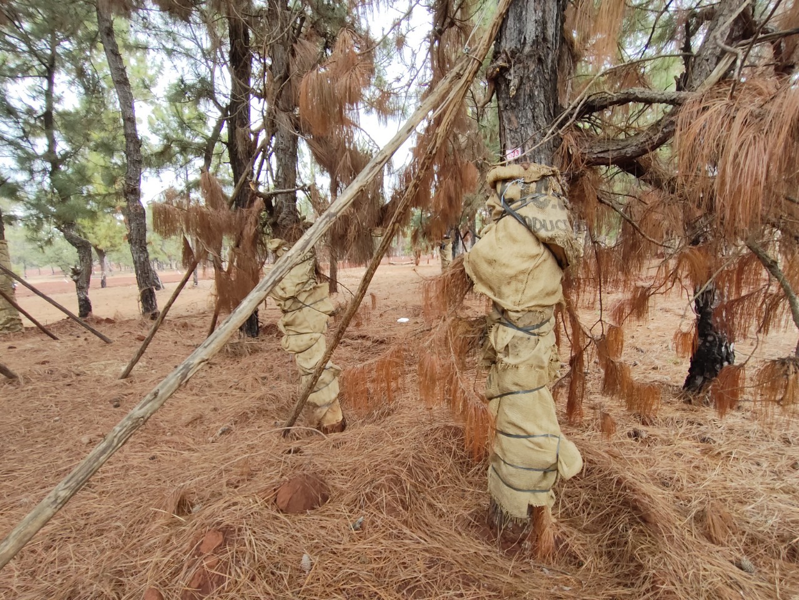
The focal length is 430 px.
Prompt: How do the burlap sack wrapped on trunk at <524, 333> and the wooden stake in ground at <159, 319> compare, which is closer to the camera?
Response: The burlap sack wrapped on trunk is nearer.

Prompt: Camera-wise, the surface at <527, 134> or the surface at <798, 155>, which is closer?
Response: The surface at <798, 155> is the nearer one.

Prompt: Range to the surface at <768, 167>?
Response: Around 1.16m.

Prompt: Compute the depth of the surface at <766, 137> in camera coordinates.
Response: Approximately 1.16m.

